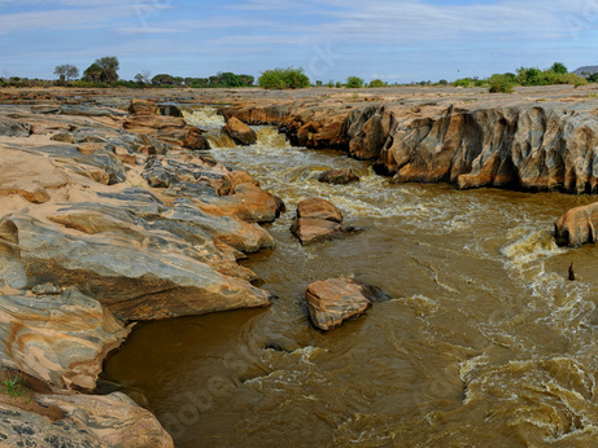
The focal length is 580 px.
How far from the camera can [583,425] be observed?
6.68 metres

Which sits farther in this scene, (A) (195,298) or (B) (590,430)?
(A) (195,298)

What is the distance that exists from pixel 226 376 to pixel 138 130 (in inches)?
837

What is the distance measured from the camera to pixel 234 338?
30.8 feet

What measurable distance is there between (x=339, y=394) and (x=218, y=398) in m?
1.58

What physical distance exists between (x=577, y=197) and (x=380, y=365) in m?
12.3

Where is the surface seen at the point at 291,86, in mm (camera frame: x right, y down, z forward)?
(-694, -14903, 63029)

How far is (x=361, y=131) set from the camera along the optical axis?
26.9m

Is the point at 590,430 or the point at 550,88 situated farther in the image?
the point at 550,88

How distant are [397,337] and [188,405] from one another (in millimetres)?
3408

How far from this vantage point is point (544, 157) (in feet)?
61.0

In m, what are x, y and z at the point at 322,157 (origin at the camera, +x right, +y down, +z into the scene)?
(1.14, -3.09, 26.98)

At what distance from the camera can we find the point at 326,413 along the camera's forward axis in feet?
23.9

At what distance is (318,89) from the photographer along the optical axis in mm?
54970

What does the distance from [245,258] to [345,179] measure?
900 cm

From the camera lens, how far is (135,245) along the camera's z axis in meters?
10.7

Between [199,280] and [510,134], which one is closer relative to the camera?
[199,280]

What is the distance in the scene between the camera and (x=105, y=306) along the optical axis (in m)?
9.59

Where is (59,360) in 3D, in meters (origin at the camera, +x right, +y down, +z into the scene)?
(-3.08, 1.77, 7.87)

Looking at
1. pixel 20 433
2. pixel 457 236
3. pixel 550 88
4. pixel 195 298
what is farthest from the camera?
pixel 550 88

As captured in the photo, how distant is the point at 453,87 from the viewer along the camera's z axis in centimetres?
5727

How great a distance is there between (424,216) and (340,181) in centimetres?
541

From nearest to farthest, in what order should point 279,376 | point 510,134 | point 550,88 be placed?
point 279,376 < point 510,134 < point 550,88
